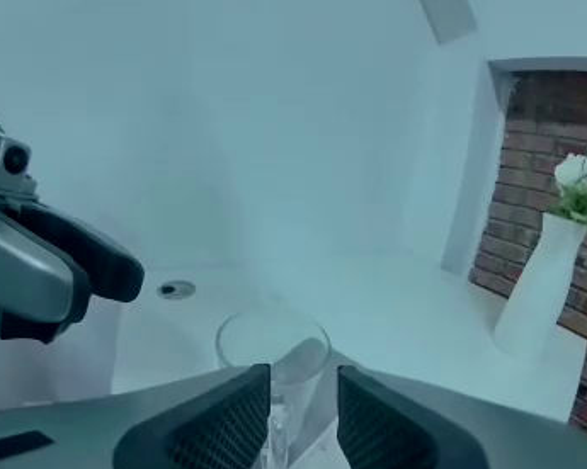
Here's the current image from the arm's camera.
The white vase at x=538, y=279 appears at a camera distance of 31 cm.
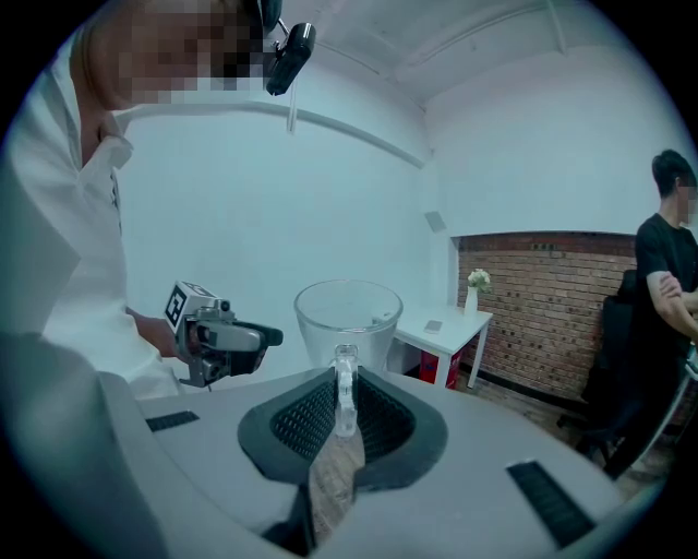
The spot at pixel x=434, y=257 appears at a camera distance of 145 cm.
